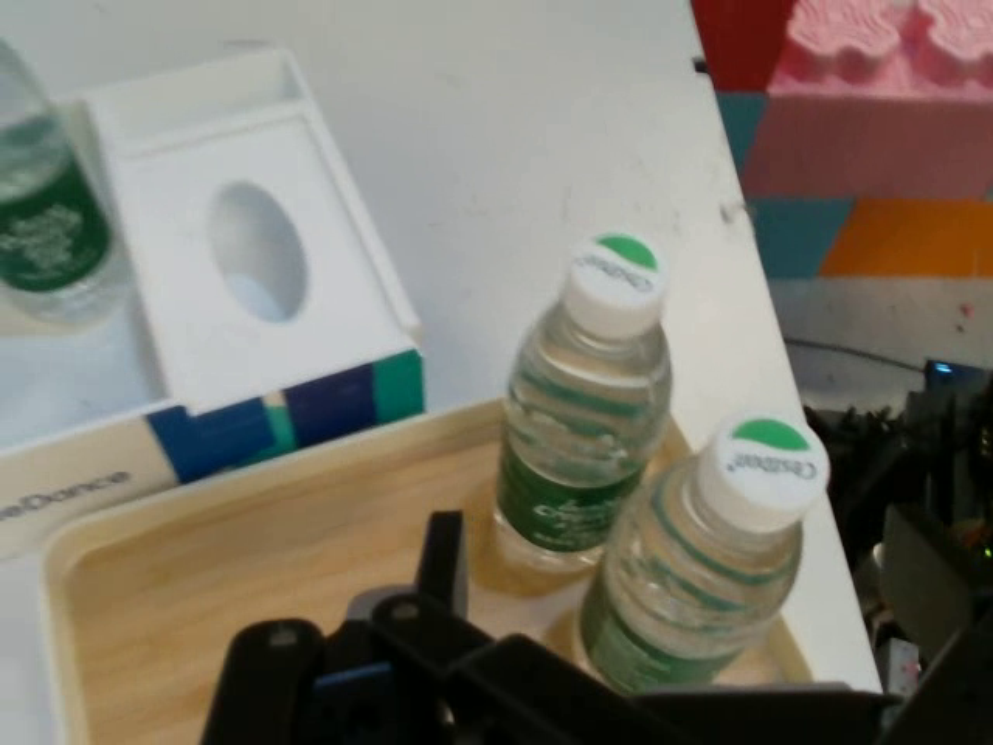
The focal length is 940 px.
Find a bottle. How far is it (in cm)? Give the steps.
Position in the image: (591, 381)
Opposite edges: (508, 385), (664, 421)
Size in the image = √((664 - 508)² + (421 - 385)²) = 160 px
Actual size ≈ 5.6 cm
Depth = focal length × actual size / size in the image = 940 × 5.6 / 160 = 32.9 cm
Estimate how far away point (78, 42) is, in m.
0.608
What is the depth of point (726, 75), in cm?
92.8
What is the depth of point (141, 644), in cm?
40.5
